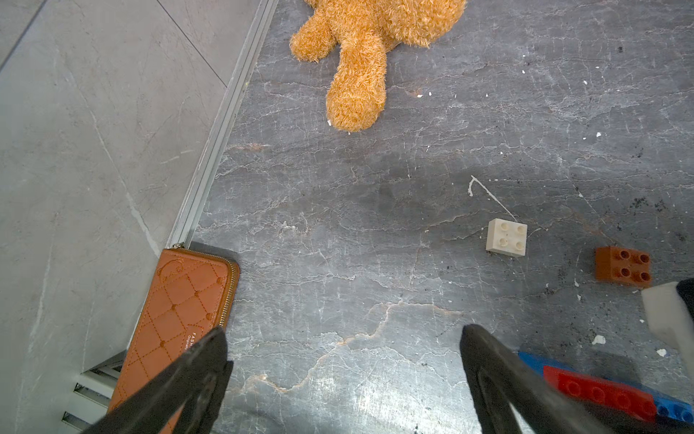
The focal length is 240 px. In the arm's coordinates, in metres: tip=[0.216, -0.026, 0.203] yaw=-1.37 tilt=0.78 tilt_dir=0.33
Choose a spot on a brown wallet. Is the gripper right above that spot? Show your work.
Brown wallet: at (193, 285)
Going straight down, the gripper lands at: (368, 308)
Gap right in the image ≈ -0.202 m
Gap up in the image ≈ 0.026 m
Image right, in the arm's axes = (cos(yaw), sin(yaw)) = (cos(-1.37), sin(-1.37)) = (0.199, -0.980)
Image up, in the arm's axes = (-sin(yaw), cos(yaw)) = (0.980, 0.199)
Move = gap right × image right + gap up × image up = -0.202 × (0.199, -0.980) + 0.026 × (0.980, 0.199) = (-0.015, 0.203) m
Target = tip + move = (0.216, -0.026) + (-0.015, 0.203) = (0.201, 0.177) m
Length of the move = √((-0.015)² + 0.203²) = 0.204 m
Lined up (within 0.02 m)? 0.204 ≥ 0.02, so no
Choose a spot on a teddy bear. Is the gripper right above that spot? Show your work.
Teddy bear: at (367, 26)
Going straight down, the gripper lands at: (368, 308)
Gap right in the image ≈ 0.011 m
Gap up in the image ≈ 0.312 m
Image right, in the arm's axes = (cos(yaw), sin(yaw)) = (cos(-1.37), sin(-1.37)) = (0.199, -0.980)
Image up, in the arm's axes = (-sin(yaw), cos(yaw)) = (0.980, 0.199)
Move = gap right × image right + gap up × image up = 0.011 × (0.199, -0.980) + 0.312 × (0.980, 0.199) = (0.308, 0.051) m
Target = tip + move = (0.216, -0.026) + (0.308, 0.051) = (0.524, 0.025) m
Length of the move = √(0.308² + 0.051²) = 0.312 m
Lined up (within 0.02 m)? 0.312 ≥ 0.02, so no
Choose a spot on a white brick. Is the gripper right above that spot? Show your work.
White brick: at (507, 234)
Going straight down, the gripper lands at: (368, 308)
Gap right in the image ≈ 0.150 m
Gap up in the image ≈ 0.071 m
Image right, in the arm's axes = (cos(yaw), sin(yaw)) = (cos(-1.37), sin(-1.37)) = (0.199, -0.980)
Image up, in the arm's axes = (-sin(yaw), cos(yaw)) = (0.980, 0.199)
Move = gap right × image right + gap up × image up = 0.150 × (0.199, -0.980) + 0.071 × (0.980, 0.199) = (0.099, -0.133) m
Target = tip + move = (0.216, -0.026) + (0.099, -0.133) = (0.315, -0.159) m
Length of the move = √(0.099² + (-0.133)²) = 0.166 m
Lined up (within 0.02 m)? 0.166 ≥ 0.02, so no
